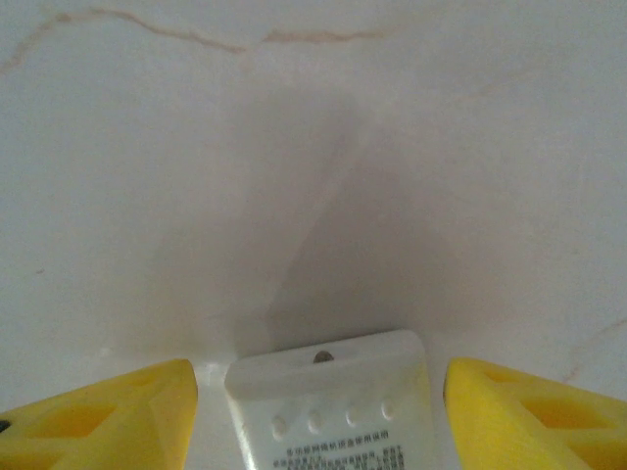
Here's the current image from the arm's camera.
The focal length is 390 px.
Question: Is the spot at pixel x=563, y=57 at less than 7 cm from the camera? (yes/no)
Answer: no

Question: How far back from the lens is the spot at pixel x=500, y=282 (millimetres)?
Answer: About 101 mm from the camera.

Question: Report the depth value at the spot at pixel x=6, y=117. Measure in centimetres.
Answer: Looks like 8.5 cm.

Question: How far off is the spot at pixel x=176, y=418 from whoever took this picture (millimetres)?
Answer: Its depth is about 83 mm.

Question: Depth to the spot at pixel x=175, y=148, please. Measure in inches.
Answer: 3.5 in or so.

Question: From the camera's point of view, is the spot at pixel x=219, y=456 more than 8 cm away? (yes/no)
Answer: yes

